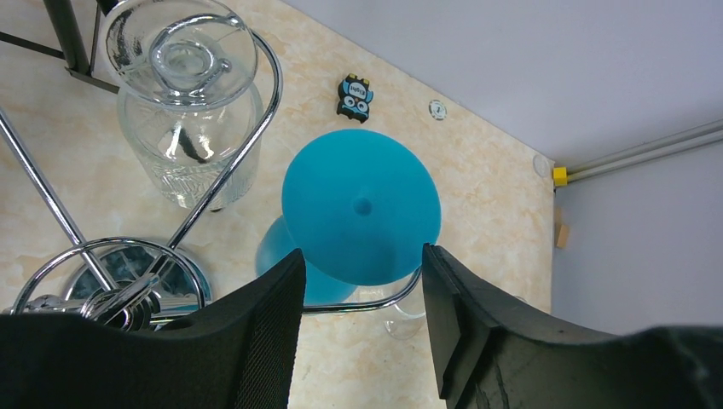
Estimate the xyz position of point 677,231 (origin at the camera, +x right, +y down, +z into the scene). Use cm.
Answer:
(54.7, 4.7, 64.2)

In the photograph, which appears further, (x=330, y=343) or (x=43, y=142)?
(x=330, y=343)

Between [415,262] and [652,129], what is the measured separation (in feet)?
2.422

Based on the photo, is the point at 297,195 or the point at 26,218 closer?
the point at 297,195

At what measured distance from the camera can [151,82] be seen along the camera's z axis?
13.9 cm

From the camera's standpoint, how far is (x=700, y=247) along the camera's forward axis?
1.988 feet

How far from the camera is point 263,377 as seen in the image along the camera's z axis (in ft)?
0.273

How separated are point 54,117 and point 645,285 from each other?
0.913 m

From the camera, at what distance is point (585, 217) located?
2.620 ft

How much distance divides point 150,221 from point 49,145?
0.126m

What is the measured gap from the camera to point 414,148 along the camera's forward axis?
25.03 inches

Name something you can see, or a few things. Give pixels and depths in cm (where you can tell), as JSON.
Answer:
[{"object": "table", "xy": [478, 179], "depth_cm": 69.7}, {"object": "blue wine glass", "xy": [361, 204]}, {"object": "wine glass rack", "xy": [255, 136]}, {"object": "clear glass", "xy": [187, 111]}]

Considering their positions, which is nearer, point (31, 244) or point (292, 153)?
point (31, 244)

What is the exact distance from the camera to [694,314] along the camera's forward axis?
1.915 feet

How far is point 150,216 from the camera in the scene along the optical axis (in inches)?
16.49

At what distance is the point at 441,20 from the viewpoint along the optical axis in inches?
21.68

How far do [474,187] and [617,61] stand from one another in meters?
0.291

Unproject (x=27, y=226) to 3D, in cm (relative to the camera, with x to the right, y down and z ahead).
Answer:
(-34.0, 2.2, 36.4)
